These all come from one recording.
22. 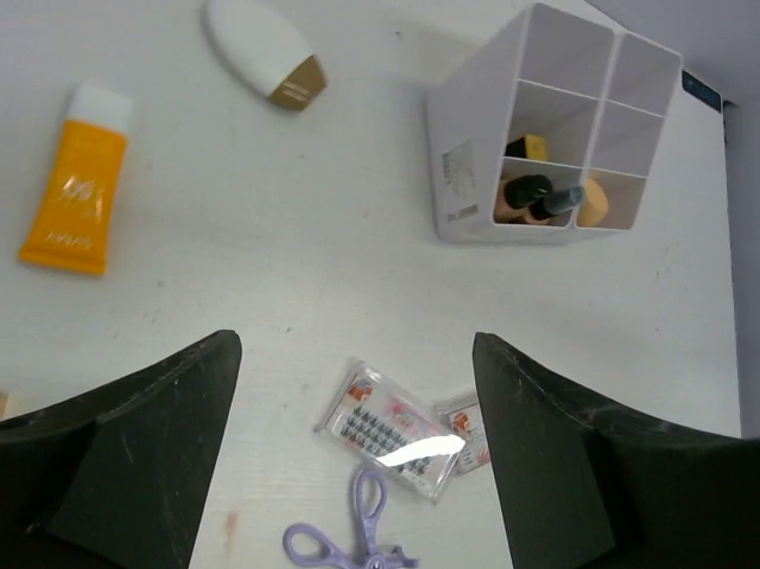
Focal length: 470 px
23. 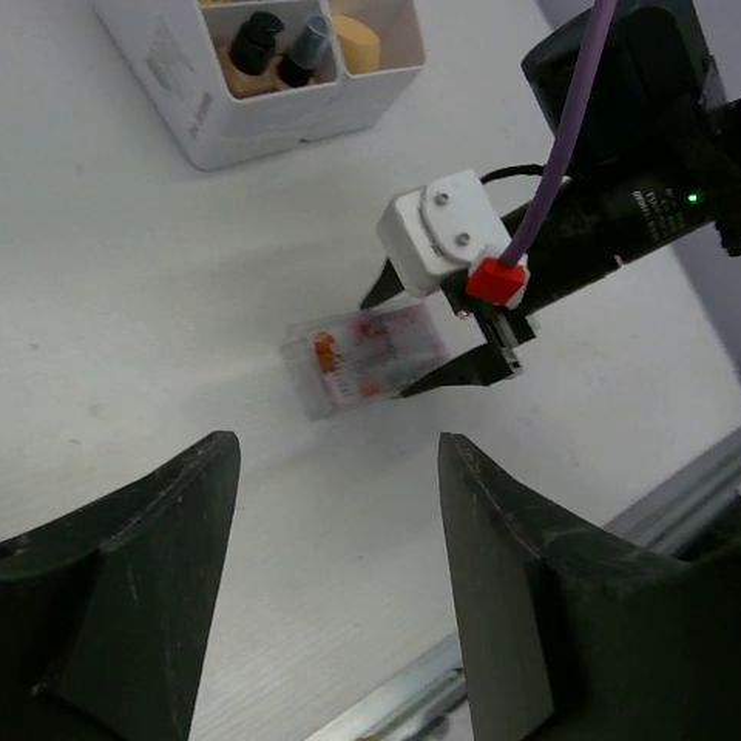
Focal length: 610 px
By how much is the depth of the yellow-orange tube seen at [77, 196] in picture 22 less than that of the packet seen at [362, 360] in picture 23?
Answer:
12.7 cm
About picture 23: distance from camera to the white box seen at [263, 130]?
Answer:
39.7 cm
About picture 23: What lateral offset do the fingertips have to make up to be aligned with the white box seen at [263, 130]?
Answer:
5.9 cm to the left
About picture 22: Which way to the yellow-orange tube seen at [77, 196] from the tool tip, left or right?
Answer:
left
